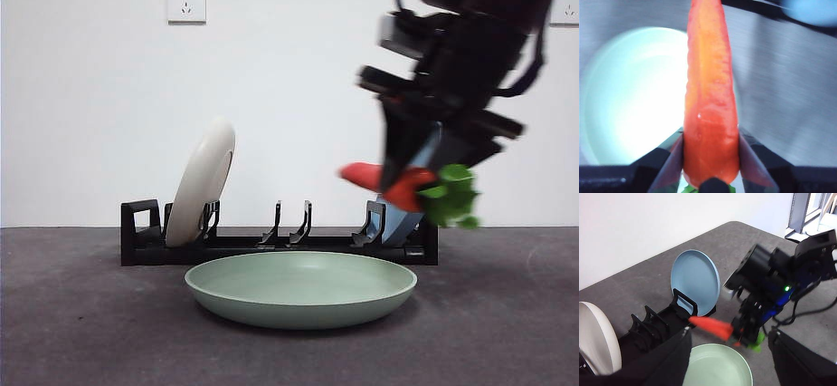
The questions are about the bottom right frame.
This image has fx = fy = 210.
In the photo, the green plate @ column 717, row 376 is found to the left of the gripper.
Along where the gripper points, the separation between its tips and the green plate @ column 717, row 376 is 0.299 meters.
